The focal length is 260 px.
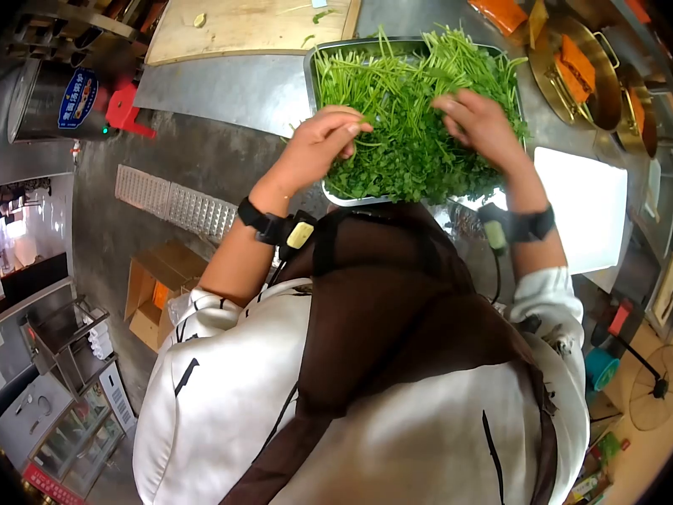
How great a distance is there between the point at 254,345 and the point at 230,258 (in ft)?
0.542

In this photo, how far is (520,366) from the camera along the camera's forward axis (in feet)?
0.454

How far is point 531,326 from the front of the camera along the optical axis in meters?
0.244

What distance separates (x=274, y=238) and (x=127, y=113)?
142.1 centimetres

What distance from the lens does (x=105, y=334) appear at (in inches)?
65.10

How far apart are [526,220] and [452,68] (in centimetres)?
28.9

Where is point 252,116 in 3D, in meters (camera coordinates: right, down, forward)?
(-0.160, -0.257, 0.427)

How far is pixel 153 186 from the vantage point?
4.267ft

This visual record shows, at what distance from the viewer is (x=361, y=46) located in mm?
362

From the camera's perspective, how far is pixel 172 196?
132.1 centimetres

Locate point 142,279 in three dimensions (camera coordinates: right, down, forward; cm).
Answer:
(-105.7, 15.8, 112.0)

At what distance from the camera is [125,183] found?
52.47 inches

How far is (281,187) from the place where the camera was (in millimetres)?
281

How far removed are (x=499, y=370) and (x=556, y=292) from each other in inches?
7.32

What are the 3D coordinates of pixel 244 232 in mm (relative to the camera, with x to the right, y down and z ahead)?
(-109, -24, 294)

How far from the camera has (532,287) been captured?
0.850 ft
